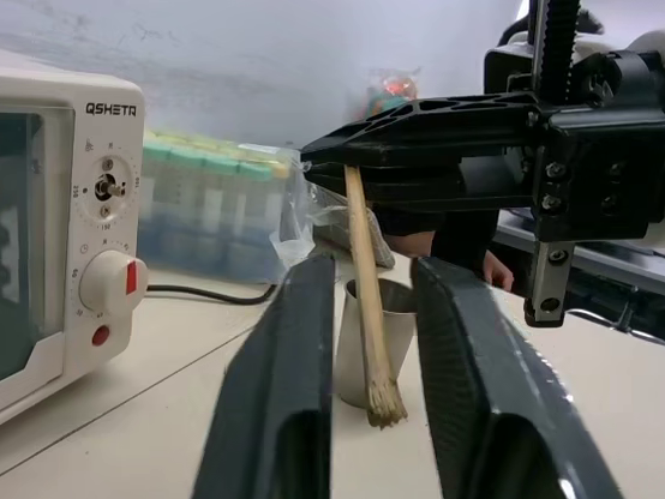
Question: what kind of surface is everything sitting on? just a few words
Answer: a pale, flat tabletop

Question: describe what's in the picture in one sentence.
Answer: a black robot gripper holds a wooden stick with a frayed end above a light table, with a metal cup behind it, a white toaster oven on the left and a plastic bag of tubes in the back.

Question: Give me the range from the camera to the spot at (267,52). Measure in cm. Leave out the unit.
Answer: 87.2

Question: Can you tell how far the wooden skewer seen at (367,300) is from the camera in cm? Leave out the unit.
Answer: 9.5

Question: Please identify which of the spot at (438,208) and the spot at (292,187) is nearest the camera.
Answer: spot at (438,208)

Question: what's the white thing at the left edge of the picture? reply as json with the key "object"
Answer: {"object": "toaster oven"}

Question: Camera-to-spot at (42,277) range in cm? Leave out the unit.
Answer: 24.1

